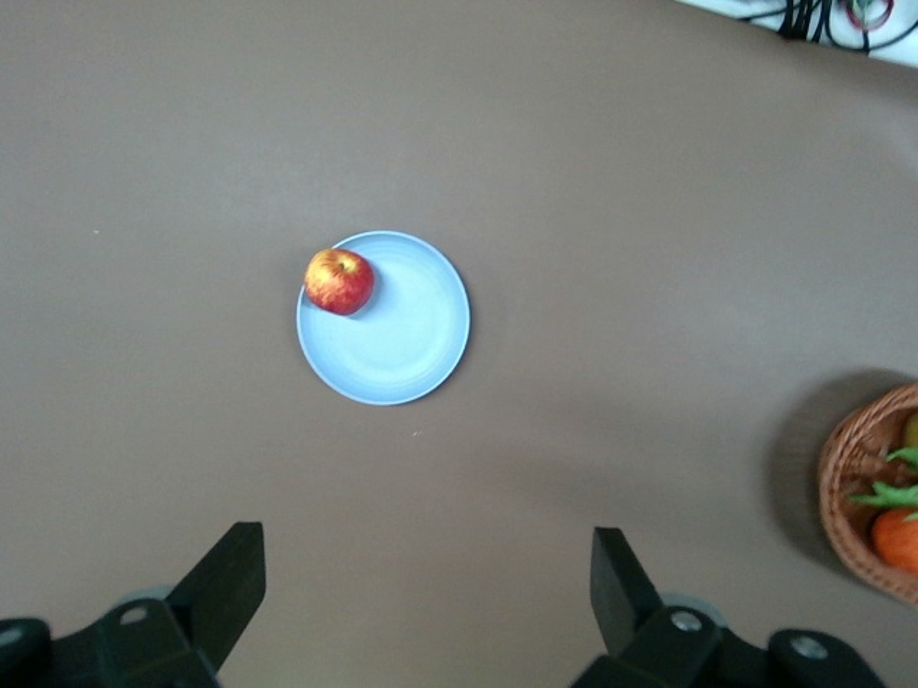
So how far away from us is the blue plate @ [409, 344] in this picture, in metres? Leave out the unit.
0.663
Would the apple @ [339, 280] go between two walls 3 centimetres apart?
no
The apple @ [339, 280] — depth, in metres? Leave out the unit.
0.585
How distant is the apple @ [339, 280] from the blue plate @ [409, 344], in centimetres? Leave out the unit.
12.3
